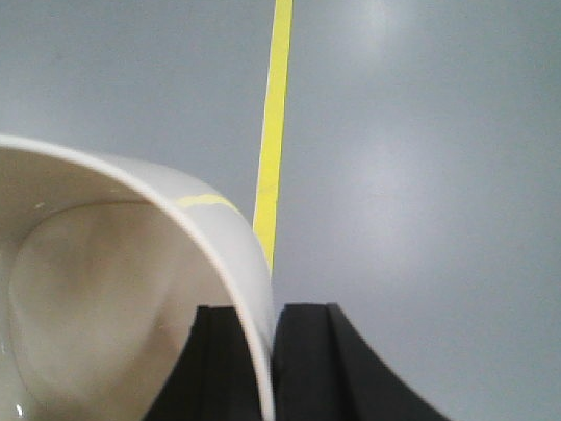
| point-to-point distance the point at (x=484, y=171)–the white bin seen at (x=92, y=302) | 133.2 cm |
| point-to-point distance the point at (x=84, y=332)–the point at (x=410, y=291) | 105.1 cm |
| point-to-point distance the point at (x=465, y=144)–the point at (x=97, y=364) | 137.4 cm |
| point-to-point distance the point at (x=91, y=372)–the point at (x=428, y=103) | 144.0 cm |
